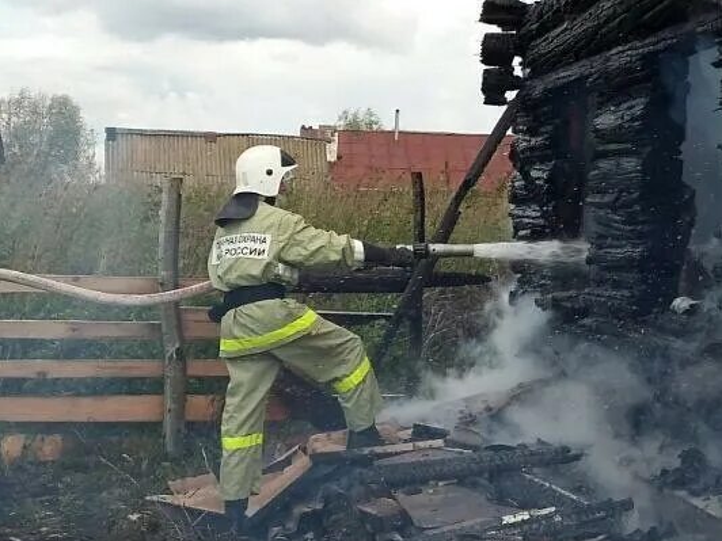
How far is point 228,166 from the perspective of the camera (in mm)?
31992

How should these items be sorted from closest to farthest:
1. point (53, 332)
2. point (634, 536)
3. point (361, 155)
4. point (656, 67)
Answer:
point (634, 536), point (656, 67), point (53, 332), point (361, 155)

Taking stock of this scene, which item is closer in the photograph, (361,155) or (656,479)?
(656,479)

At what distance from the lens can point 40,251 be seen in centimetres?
1111

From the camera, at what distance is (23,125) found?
95.1 ft

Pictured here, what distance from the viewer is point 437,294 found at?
11.5 metres

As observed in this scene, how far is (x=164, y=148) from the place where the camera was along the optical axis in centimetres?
3289

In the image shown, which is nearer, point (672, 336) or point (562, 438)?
point (672, 336)

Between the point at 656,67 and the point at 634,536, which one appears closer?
the point at 634,536

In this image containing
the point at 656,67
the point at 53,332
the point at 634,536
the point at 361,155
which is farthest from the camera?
the point at 361,155

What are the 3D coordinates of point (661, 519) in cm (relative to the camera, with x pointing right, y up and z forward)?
(172, -143, 592)

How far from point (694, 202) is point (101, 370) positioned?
4.96 m

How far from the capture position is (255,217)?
23.5 ft

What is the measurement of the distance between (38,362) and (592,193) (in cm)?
465

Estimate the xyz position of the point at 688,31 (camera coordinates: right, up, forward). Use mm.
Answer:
(1958, 1426, 6083)

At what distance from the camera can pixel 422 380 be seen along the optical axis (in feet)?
33.7

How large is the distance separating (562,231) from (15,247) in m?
5.78

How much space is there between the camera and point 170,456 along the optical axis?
870 cm

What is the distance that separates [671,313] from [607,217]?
42.9 inches

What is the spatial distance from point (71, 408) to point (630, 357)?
456 cm

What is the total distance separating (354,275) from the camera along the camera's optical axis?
8753mm

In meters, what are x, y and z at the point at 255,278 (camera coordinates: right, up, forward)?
(-0.70, -0.05, 7.08)

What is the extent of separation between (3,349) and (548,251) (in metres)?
4.84
